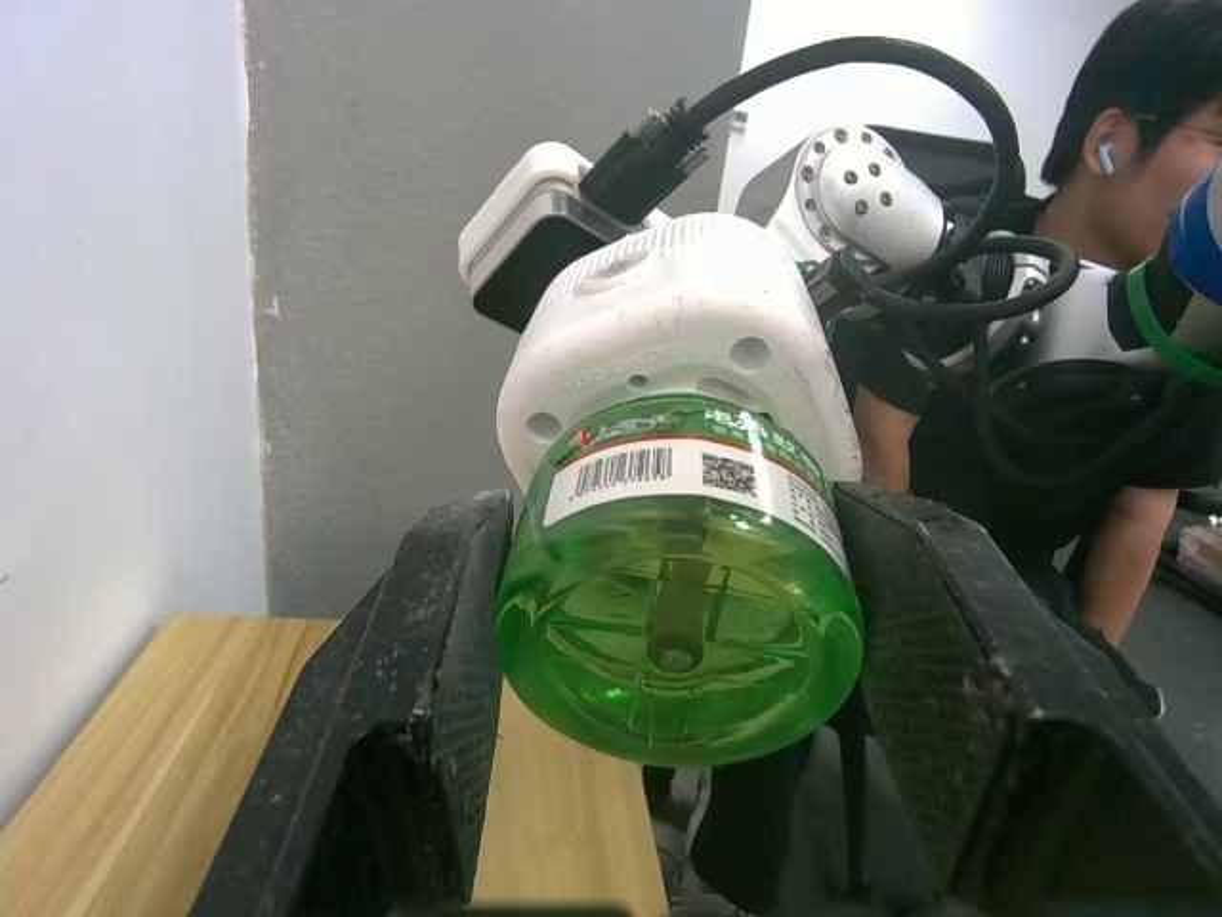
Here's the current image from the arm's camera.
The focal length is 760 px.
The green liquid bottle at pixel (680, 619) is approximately 4 cm in width.
